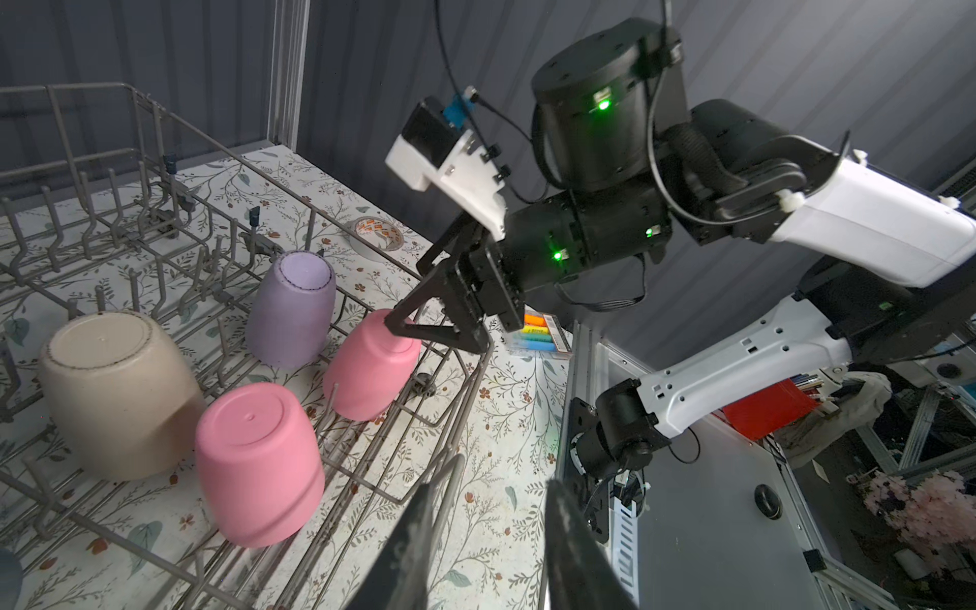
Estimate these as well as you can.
Sorting the beige cup @ (x=120, y=386) and the lavender cup @ (x=286, y=333) by pixel x in descending order, which comes first, the beige cup @ (x=120, y=386) or the lavender cup @ (x=286, y=333)? -> The lavender cup
If horizontal pixel positions are counted from the image's left edge, is the lavender cup @ (x=286, y=333)'s value smaller or larger than the gripper's? -> Smaller
If you read the image row by row starting at the bottom edge, which of the pink cup @ (x=259, y=460) or the lavender cup @ (x=286, y=333) comes up first? -> The pink cup
From the wrist camera's view, which side of the pink cup @ (x=259, y=460) faces away from the gripper: left or right? -> Left
With respect to the beige cup @ (x=120, y=386), does a rightward slide of the gripper in the camera image move it away from it or toward it? -> Away from it
To push the pink cup @ (x=259, y=460) off the nearer of the photo's left and right edges, which side of it do I poke, left or right? -> Right
